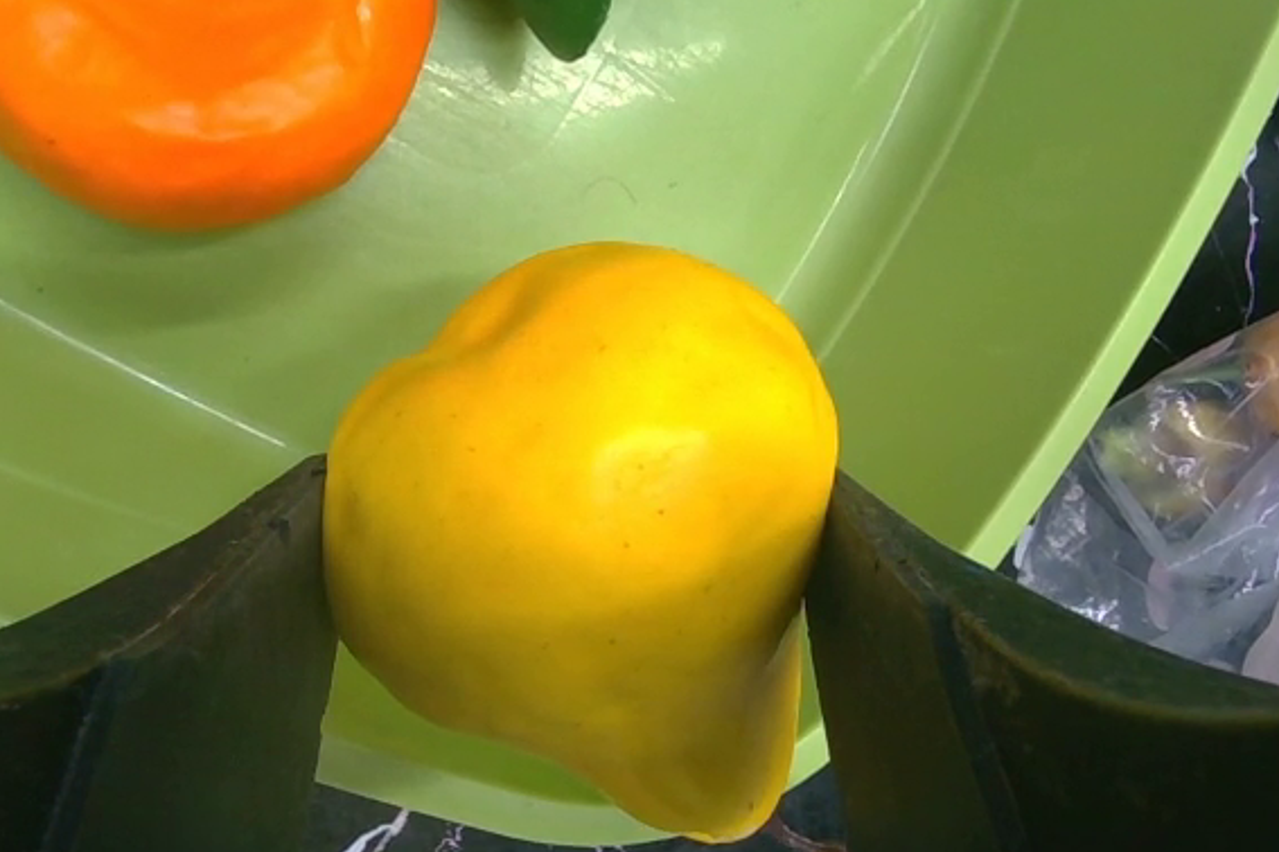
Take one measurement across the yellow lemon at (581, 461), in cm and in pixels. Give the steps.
Physical span ≈ 6.6 cm
Endpoints: (539, 757), (614, 241)
Span in the image = √((614 − 539)² + (757 − 241)²) = 521 px
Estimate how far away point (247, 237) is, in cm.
20.5
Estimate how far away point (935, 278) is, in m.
0.219
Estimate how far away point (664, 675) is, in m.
0.115
